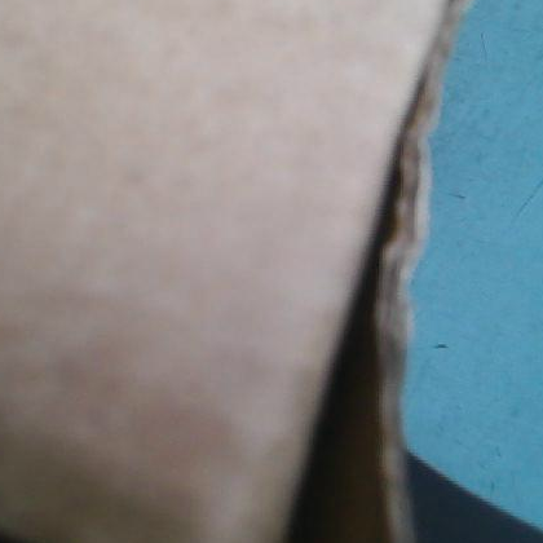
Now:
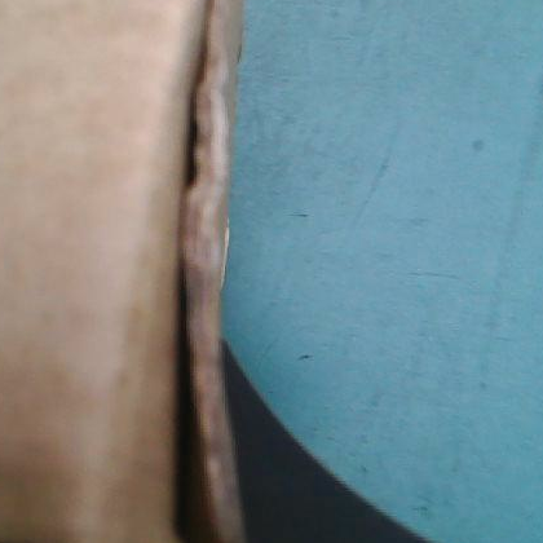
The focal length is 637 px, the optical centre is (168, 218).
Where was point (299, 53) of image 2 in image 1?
[475, 36]
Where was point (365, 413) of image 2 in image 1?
[503, 422]
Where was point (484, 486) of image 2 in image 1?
out of view
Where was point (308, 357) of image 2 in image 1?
[445, 347]
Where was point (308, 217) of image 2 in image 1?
[464, 200]
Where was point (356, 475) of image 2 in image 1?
[484, 490]
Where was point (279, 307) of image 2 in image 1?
[419, 287]
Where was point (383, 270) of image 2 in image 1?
[541, 271]
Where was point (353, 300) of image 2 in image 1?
[504, 296]
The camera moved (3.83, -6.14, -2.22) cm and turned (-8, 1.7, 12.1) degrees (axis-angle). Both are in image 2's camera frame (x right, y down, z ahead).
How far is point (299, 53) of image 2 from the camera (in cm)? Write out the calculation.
Match in image 1: (475, 36)
Lens distortion: small
Corrected for the turn = (475, 36) rotated by (8, -1.7, -12.1) degrees = (413, -124)
Disparity in y = -124 - 53 = -177 px
Pixels from centre = -124 - 218 = -342 px
Depth = (focal length * move down - pixels from centre * move ahead) / disparity = (637 * (-6.14) - (-342) * (-2.22)) / (-177) = (-3911.18 - 759.24) / (-177) = -4670.42 / (-177) = 26.4 cm
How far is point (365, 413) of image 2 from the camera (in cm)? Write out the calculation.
Match in image 1: (503, 422)
Lens distortion: small
Corrected for the turn = (503, 422) rotated by (8, -1.7, -12.1) degrees = (496, 257)
Disparity in y = 257 - 413 = -156 px
Pixels from centre = 257 - 218 = 39 px
Depth = (focal length * move down - pixels from centre * move ahead) / disparity = (637 * (-6.14) - 39 * (-2.22)) / (-156) = (-3911.18 - (-86.58)) / (-156) = -3824.6 / (-156) = 24.5 cm
